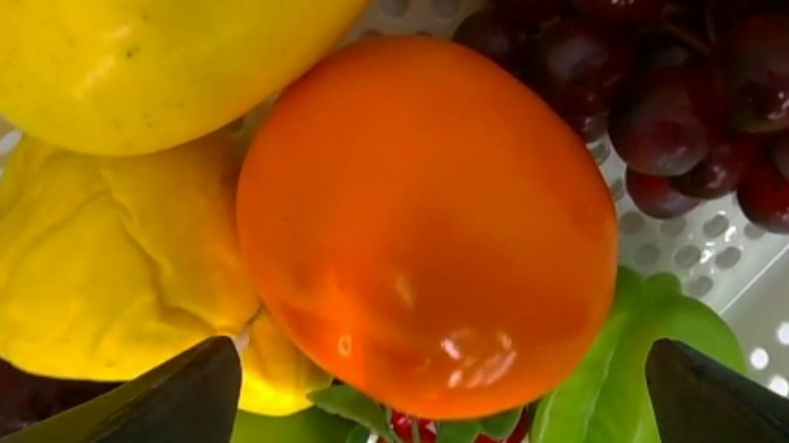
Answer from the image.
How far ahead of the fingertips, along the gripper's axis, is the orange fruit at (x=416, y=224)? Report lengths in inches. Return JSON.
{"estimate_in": 0.4}
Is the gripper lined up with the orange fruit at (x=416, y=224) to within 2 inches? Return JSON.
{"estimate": true}
